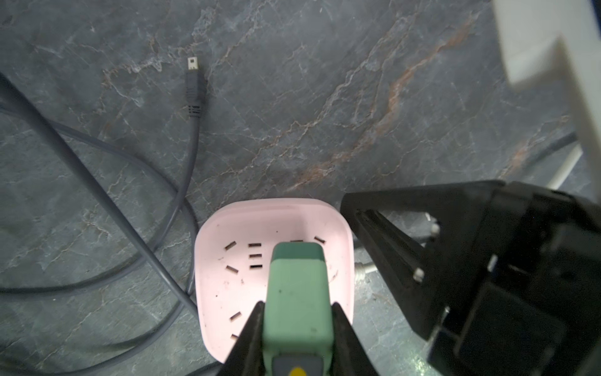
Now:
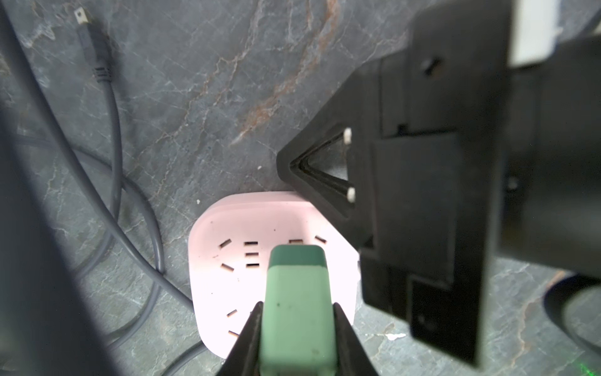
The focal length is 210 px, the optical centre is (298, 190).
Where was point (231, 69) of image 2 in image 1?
[301, 132]
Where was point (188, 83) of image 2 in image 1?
[263, 133]
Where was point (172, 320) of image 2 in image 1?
[184, 341]
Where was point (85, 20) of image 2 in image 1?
[196, 67]
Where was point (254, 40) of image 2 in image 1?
[326, 115]
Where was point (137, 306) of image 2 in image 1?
[154, 321]
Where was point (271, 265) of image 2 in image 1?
moved
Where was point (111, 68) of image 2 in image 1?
[203, 107]
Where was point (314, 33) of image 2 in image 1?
[374, 121]
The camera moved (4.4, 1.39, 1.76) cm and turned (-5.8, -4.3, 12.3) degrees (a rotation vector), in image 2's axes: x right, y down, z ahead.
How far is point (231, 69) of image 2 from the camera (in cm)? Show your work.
In image 1: (301, 132)
Lens distortion: small, but non-square pixels can throw off triangulation
Estimated depth ~ 12.7 cm
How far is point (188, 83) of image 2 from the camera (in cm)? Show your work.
In image 1: (263, 133)
Lens distortion: small, but non-square pixels can throw off triangulation
Estimated depth ~ 12.7 cm
